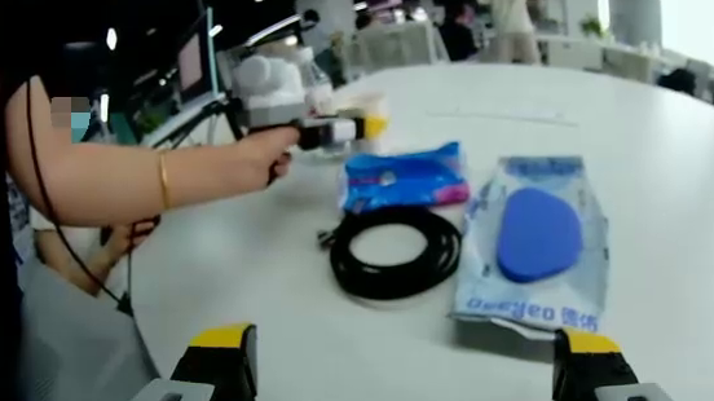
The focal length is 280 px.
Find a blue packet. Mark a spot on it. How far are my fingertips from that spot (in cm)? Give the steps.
Where the fingertips would meet: at (421, 322), depth ≈ 12.8 cm
Blue packet: at (422, 179), depth ≈ 29.2 cm
Forward = object depth − fingertip depth = 29.2 − 12.8 = 16.4 cm
Right of the fingertips ≈ 1.4 cm
Down from the fingertips ≈ -8.9 cm
Total distance = √(forward² + right² + down²) = √(16.4² + 1.4² + (-8.9)²) = 18.7 cm
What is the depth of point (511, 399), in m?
0.12
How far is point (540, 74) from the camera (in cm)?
68.8
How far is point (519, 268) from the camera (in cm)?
18.3
